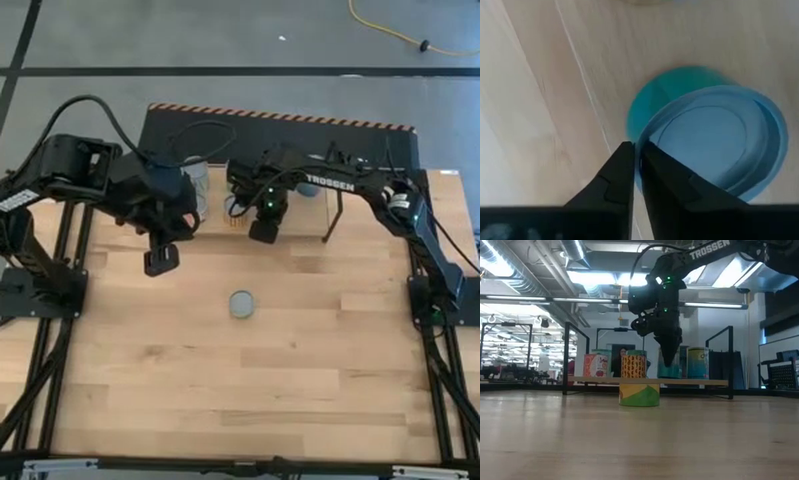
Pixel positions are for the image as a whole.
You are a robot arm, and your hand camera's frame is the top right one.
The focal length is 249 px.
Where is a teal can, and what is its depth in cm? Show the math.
Location: (711, 133)
Endpoints: (636, 96), (783, 157)
Apparent size = sqrt((783 - 636)^2 + (157 - 96)^2) = 159 px
Real size: about 7.4 cm
Depth = focal length * real size / apparent size = 249 * 7.4 / 159 = 11.6 cm
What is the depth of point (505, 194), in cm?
21.2
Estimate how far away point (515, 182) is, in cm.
20.7
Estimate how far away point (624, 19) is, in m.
0.120
